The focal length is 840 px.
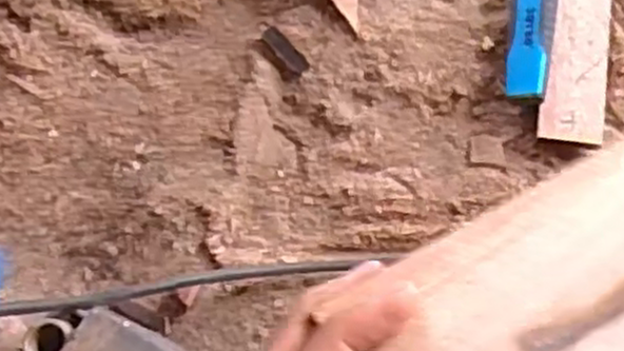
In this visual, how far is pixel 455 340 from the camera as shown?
0.234 metres

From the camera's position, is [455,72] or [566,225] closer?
[566,225]

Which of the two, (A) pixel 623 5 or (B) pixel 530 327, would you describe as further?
(A) pixel 623 5

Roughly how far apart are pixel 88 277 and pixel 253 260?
9.1 cm

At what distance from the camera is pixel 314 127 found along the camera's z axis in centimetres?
48.7

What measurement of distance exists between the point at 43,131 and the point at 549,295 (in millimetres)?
346

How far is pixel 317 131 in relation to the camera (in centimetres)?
48.7

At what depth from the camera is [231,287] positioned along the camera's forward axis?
460 millimetres

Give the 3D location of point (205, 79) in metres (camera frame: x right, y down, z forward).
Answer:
(-0.062, -0.056, 0.502)

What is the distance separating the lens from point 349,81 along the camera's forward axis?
0.489 metres

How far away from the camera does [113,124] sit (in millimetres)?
497

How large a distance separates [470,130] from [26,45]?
26.8cm

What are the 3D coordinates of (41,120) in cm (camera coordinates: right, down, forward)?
(-15.5, -3.1, 49.8)

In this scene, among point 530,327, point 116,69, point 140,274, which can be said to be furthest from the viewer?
point 116,69

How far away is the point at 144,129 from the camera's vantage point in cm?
49.4

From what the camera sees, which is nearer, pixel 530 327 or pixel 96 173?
pixel 530 327

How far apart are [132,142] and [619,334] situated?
1.094ft

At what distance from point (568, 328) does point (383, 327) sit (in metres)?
0.052

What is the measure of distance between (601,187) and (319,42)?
0.890 feet

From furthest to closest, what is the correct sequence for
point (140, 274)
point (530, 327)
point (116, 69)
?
point (116, 69), point (140, 274), point (530, 327)

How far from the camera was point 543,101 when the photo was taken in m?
0.474

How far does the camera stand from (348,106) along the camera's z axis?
1.598 ft

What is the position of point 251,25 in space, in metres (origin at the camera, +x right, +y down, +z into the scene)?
(-0.035, -0.089, 0.511)
